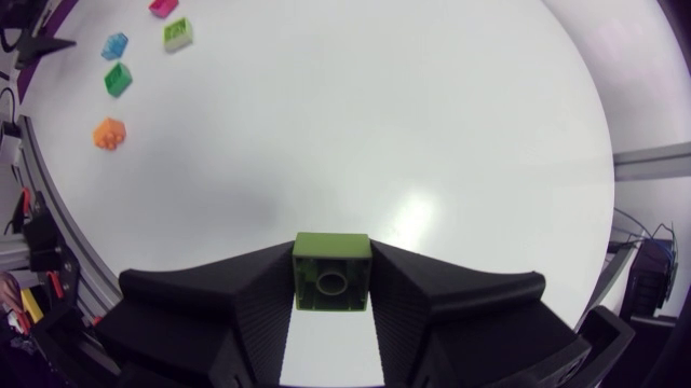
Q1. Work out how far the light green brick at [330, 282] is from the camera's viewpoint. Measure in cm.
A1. roughly 9.7 cm

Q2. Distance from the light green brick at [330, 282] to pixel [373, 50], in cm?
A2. roughly 23.4 cm

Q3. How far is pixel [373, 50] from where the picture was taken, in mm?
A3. roughly 235 mm

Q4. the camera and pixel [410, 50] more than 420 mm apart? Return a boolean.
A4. false

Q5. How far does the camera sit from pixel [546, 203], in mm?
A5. roughly 249 mm

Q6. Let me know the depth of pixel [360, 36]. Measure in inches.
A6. roughly 9.2 in

